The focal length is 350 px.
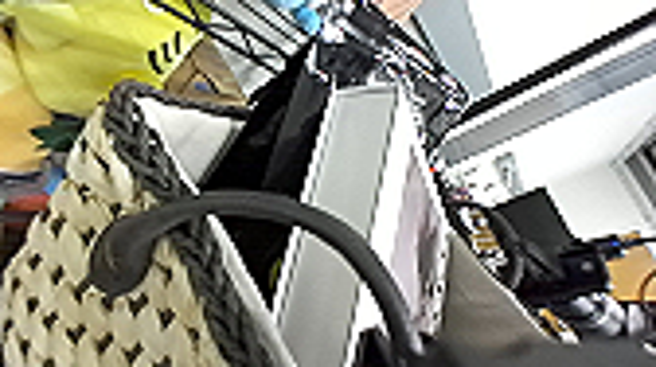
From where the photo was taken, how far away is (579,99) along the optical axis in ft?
5.36

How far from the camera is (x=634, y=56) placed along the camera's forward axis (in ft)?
4.57

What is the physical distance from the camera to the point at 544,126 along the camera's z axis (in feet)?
5.88

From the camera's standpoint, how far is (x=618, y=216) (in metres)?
3.02

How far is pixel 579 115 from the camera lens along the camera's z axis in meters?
1.79

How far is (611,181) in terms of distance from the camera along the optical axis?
3105 millimetres

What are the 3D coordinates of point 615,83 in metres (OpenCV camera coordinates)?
(1.296, -0.486, 1.542)

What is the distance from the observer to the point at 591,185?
3133mm

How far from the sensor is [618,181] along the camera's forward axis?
3.09 m

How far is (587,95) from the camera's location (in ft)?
5.26
